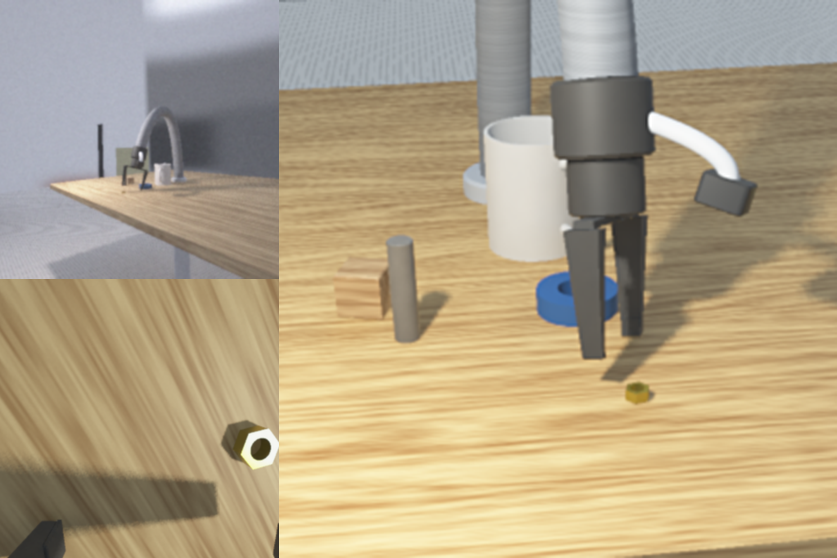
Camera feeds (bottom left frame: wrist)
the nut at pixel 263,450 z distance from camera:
133mm
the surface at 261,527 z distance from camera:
145mm
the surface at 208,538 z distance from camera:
140mm
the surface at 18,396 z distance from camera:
115mm
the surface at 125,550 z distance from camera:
134mm
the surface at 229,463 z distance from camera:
135mm
